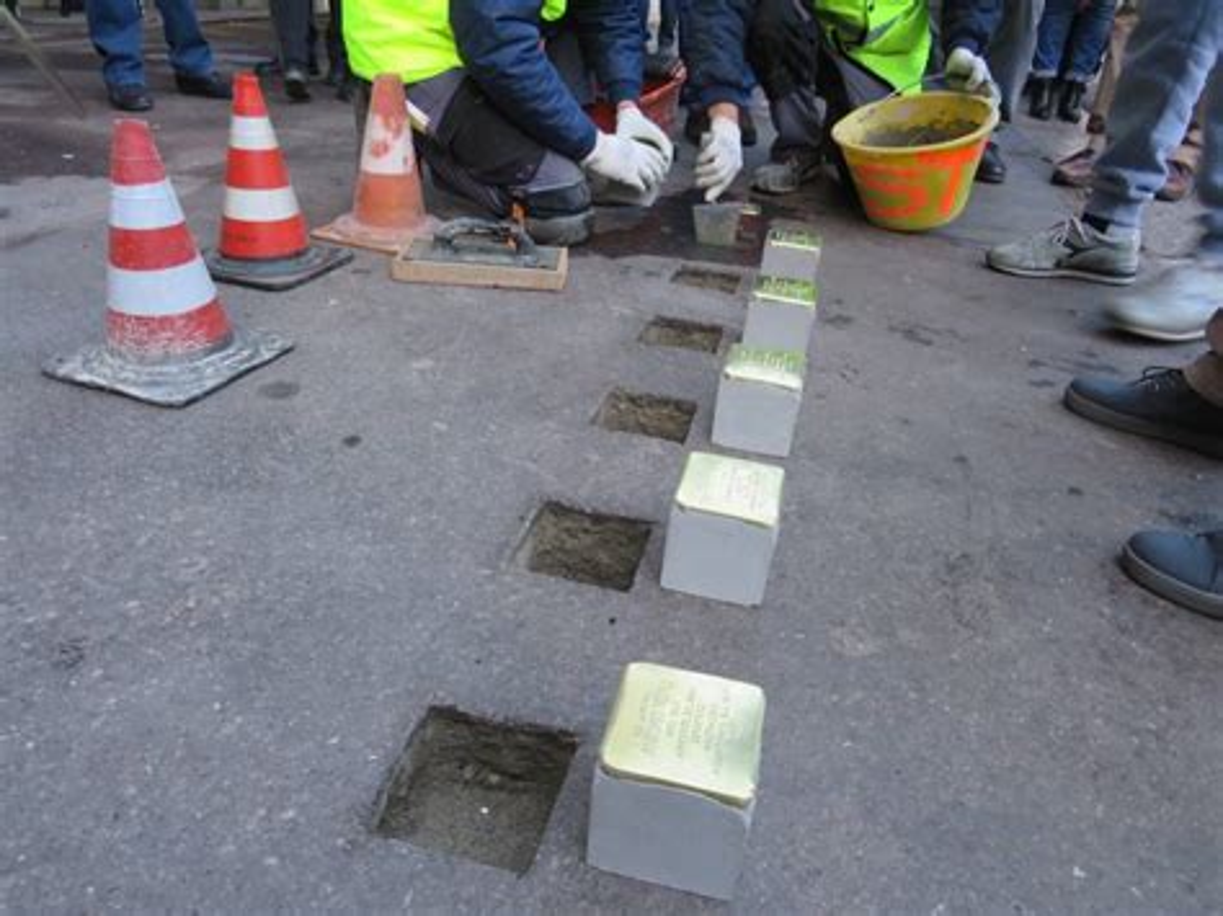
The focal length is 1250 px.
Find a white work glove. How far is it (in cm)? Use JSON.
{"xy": [718, 158], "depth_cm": 210.6}
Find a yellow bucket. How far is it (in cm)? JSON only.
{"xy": [917, 156], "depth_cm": 208.8}
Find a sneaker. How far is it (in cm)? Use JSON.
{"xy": [1072, 254], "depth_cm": 206.4}
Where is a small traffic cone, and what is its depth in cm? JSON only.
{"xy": [158, 295], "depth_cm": 141.7}
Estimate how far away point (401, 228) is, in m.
1.905
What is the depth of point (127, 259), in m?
1.405
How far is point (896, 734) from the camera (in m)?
1.092
